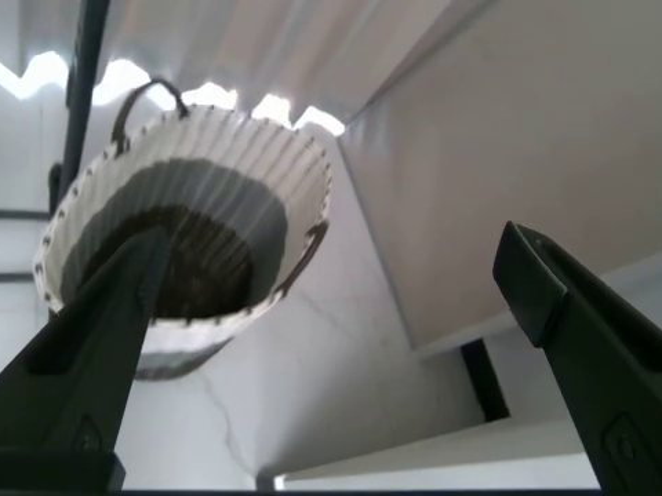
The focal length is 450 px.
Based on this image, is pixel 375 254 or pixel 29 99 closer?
pixel 29 99

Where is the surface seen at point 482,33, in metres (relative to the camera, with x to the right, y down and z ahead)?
(0.402, -0.572, 1.204)

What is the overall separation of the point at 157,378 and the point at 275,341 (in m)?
0.305

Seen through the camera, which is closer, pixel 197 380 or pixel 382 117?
pixel 197 380

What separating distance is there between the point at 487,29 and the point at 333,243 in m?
0.703

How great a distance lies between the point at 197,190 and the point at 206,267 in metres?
0.197

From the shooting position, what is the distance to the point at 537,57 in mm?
1090

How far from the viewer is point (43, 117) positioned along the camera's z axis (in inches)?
39.12

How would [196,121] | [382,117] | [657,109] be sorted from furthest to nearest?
[382,117], [657,109], [196,121]

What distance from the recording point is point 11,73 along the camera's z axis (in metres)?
0.985

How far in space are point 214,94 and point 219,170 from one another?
0.600 meters

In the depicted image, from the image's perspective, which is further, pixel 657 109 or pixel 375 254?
pixel 375 254

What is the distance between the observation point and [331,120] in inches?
62.95

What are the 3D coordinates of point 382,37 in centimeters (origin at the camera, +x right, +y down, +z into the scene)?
(15.0, -61.1, 129.7)

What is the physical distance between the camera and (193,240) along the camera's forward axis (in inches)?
38.77

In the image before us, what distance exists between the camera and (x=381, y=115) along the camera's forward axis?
4.870 ft

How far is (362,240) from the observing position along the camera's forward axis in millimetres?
1375

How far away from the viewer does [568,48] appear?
1036mm

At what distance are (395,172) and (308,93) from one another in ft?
1.259

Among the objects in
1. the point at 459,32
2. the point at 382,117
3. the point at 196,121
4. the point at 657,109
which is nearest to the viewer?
the point at 196,121

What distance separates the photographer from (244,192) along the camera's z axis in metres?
0.916

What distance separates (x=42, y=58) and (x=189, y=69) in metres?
0.369

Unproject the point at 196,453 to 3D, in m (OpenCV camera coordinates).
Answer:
(-0.278, 0.428, 0.897)
